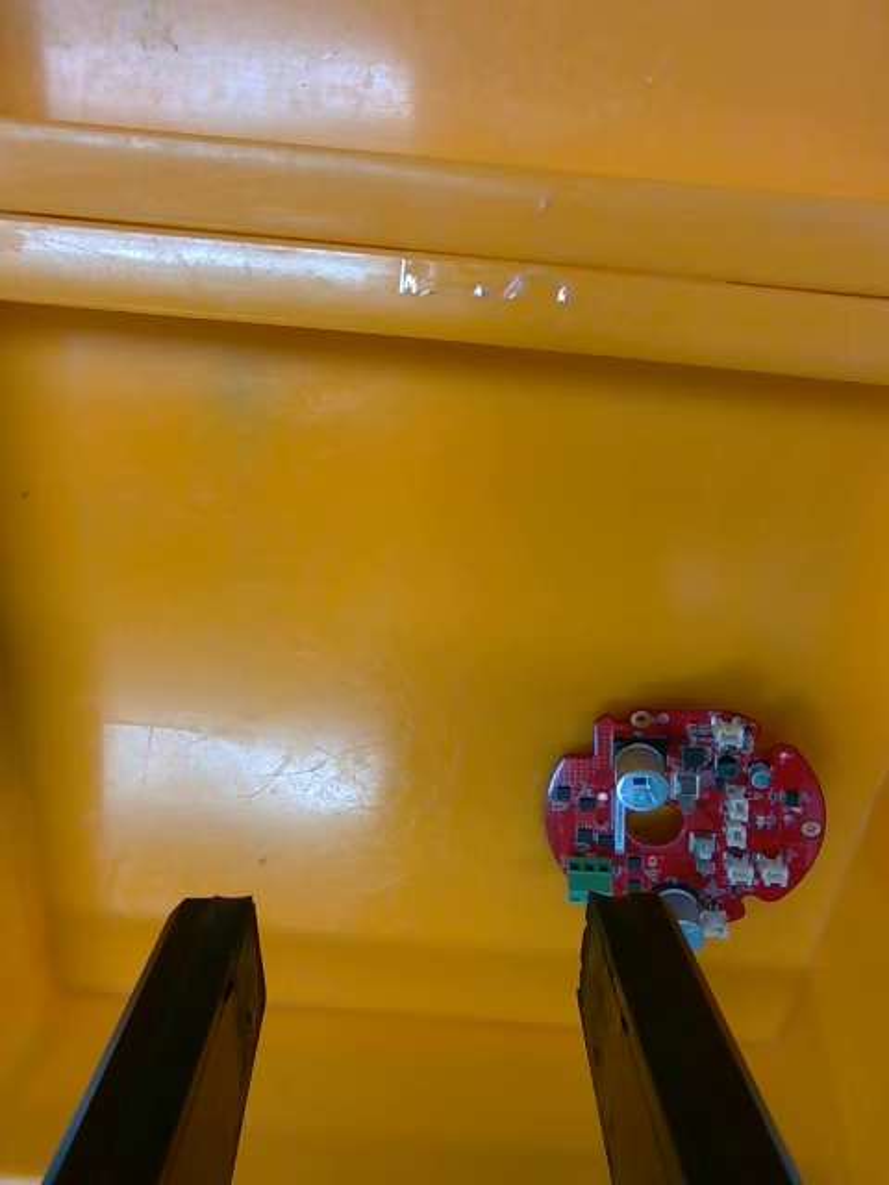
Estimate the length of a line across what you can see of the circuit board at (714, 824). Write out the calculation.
Real size ≈ 9.5 cm
Endpoints: (553, 780), (817, 852)
Apparent size = √((817 - 553)² + (852 - 780)²) = 274 px
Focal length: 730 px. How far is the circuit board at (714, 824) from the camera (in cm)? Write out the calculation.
Distance = focal length × real size / apparent size = 730 × 9.5 / 274 = 25.3 cm
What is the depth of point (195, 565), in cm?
22.5
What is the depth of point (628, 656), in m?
0.234
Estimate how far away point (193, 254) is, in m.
0.136
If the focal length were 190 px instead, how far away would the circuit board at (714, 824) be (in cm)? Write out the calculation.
Distance = focal length × real size / apparent size = 190 × 9.5 / 274 = 6.6 cm
